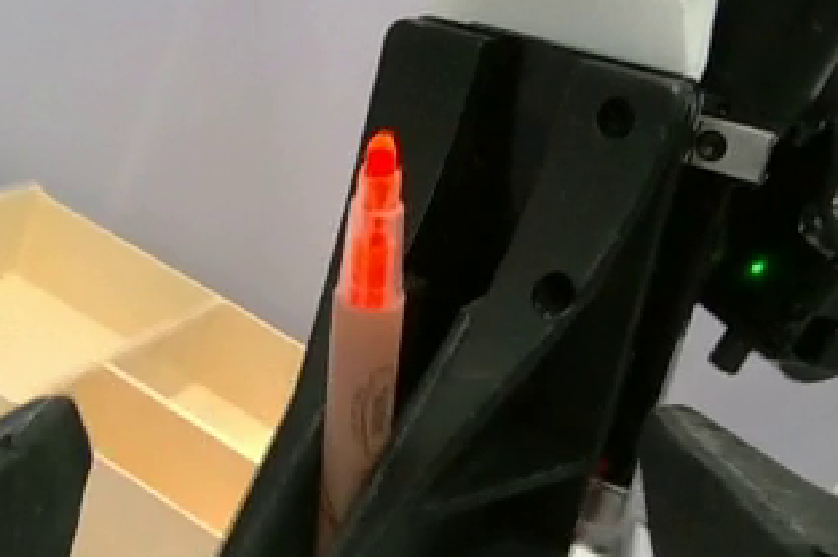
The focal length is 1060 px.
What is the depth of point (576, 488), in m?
0.207
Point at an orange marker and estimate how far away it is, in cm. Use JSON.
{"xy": [365, 344], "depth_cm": 16.2}
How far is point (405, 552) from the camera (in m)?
0.174
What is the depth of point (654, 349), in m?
0.216
